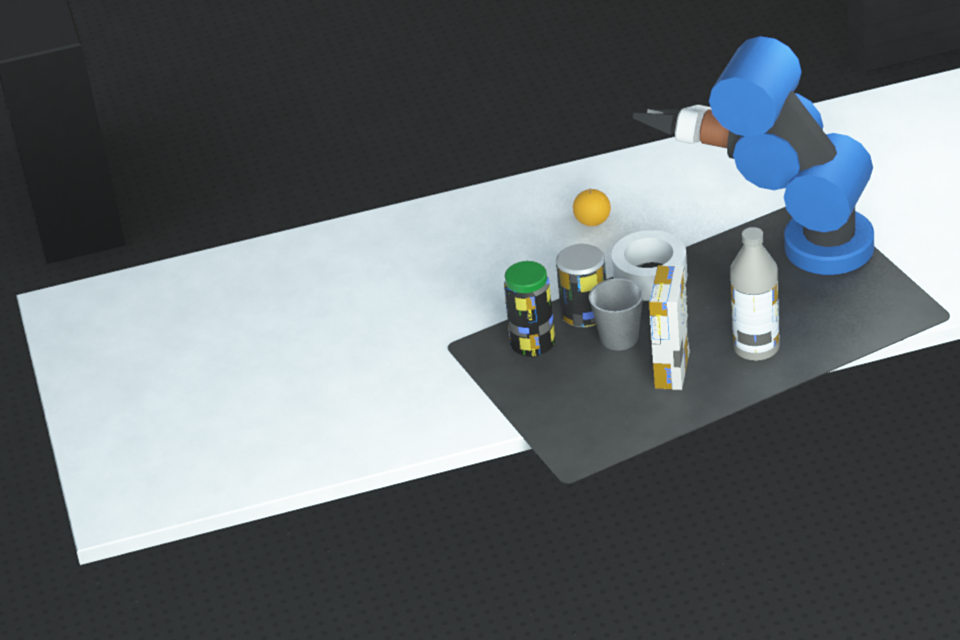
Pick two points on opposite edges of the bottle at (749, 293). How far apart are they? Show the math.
Real span: about 6.7 cm
Edge pixels: (731, 294), (777, 292)
Span in pixels = sqrt((777 - 731)^2 + (294 - 292)^2) = 46 px
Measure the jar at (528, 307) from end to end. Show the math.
Real span: about 14.7 cm
Edge pixels: (524, 261), (533, 355)
Span in pixels = sqrt((533 - 524)^2 + (355 - 261)^2) = 94 px
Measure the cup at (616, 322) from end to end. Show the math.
Real span: about 10.6 cm
Edge pixels: (616, 279), (616, 349)
Span in pixels = 349 - 279 = 70 px
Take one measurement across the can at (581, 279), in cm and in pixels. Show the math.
Real span: about 12.6 cm
Edge pixels: (579, 244), (585, 326)
Span in pixels = sqrt((585 - 579)^2 + (326 - 244)^2) = 82 px
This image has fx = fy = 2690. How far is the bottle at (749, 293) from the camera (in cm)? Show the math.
Distance from the camera = focal length * real span / span in pixels = 2690 * 6.7 / 46 = 391.8 cm
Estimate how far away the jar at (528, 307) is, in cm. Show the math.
Distance from the camera = focal length * real span / span in pixels = 2690 * 14.7 / 94 = 420.7 cm
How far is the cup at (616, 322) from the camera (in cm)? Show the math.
Distance from the camera = focal length * real span / span in pixels = 2690 * 10.6 / 70 = 407.3 cm
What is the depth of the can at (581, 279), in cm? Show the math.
Distance from the camera = focal length * real span / span in pixels = 2690 * 12.6 / 82 = 413.3 cm
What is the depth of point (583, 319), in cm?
407.2
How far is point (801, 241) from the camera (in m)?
4.145
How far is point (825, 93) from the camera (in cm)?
567.4
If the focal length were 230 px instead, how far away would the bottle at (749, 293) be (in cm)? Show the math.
Distance from the camera = focal length * real span / span in pixels = 230 * 6.7 / 46 = 33.5 cm
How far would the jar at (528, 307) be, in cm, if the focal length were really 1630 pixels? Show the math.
Distance from the camera = focal length * real span / span in pixels = 1630 * 14.7 / 94 = 254.9 cm
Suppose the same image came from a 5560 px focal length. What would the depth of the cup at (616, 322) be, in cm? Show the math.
Distance from the camera = focal length * real span / span in pixels = 5560 * 10.6 / 70 = 841.9 cm
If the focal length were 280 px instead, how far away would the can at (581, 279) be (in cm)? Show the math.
Distance from the camera = focal length * real span / span in pixels = 280 * 12.6 / 82 = 43.0 cm
